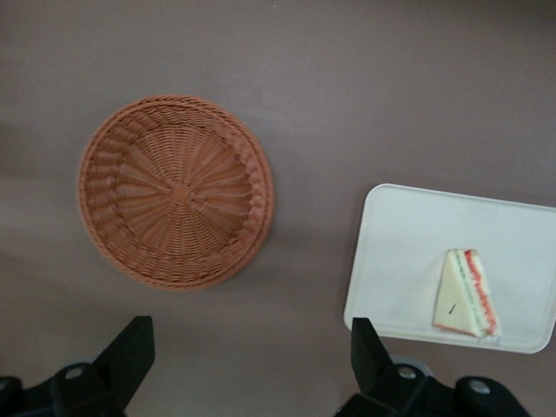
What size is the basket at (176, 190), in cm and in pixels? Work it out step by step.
Real span ≈ 28.9 cm
Edges: (78, 192), (273, 192)
Span in pixels = 273 - 78 = 195 px
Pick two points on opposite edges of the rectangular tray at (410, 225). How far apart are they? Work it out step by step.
Real span ≈ 26.7 cm
Edges: (446, 343), (467, 195)
Span in pixels = √((467 - 446)² + (343 - 195)²) = 149 px
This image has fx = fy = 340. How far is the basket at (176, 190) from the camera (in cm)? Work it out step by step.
Depth = focal length × real span / span in pixels = 340 × 28.9 / 195 = 50.4 cm
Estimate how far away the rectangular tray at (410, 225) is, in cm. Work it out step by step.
Depth = focal length × real span / span in pixels = 340 × 26.7 / 149 = 60.9 cm
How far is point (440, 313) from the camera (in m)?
0.58
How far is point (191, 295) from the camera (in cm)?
58.1
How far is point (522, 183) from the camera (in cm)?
56.3
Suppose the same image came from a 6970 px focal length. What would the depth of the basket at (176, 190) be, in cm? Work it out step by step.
Depth = focal length × real span / span in pixels = 6970 × 28.9 / 195 = 1033.0 cm
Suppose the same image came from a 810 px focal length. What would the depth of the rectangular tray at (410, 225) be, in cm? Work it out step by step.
Depth = focal length × real span / span in pixels = 810 × 26.7 / 149 = 145.1 cm
